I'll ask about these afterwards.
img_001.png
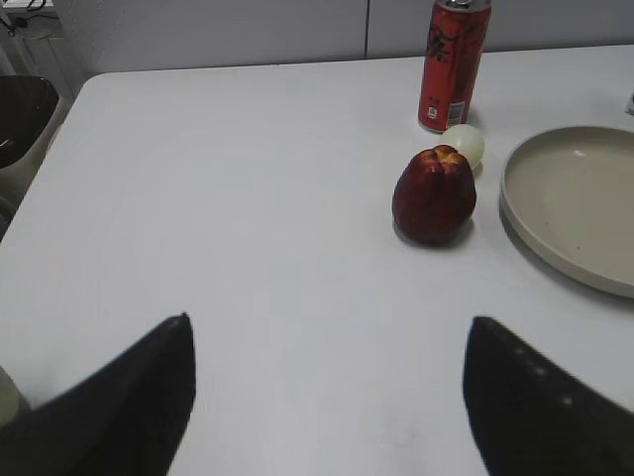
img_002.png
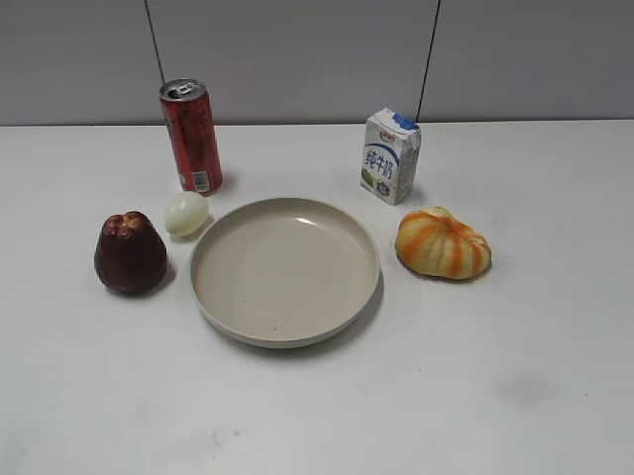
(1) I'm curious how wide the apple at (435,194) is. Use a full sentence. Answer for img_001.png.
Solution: In reality, the apple at (435,194) is 7.1 centimetres wide.
